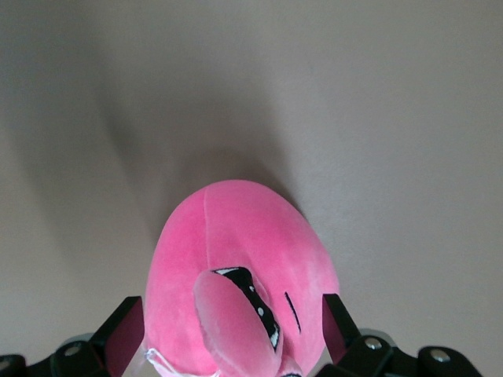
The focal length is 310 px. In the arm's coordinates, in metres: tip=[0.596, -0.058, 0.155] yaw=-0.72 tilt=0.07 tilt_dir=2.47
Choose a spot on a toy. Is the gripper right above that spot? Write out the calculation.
Toy: pixel (236, 236)
Going straight down, the gripper lands at: (233, 300)
Error right in the image ≈ -0.003 m
Error up in the image ≈ 0.025 m
Image right, in the arm's axes = (cos(yaw), sin(yaw)) = (cos(-0.72), sin(-0.72)) = (0.752, -0.659)
Image up, in the arm's axes = (-sin(yaw), cos(yaw)) = (0.659, 0.752)
Move = error right × image right + error up × image up = -0.003 × (0.752, -0.659) + 0.025 × (0.659, 0.752) = (0.014, 0.021) m
Target = tip + move = (0.596, -0.058) + (0.014, 0.021) = (0.610, -0.037) m
Distance to move = √(0.014² + 0.021²) = 0.025 m
Lined up (within 0.02 m)? 0.025 ≥ 0.02, so no
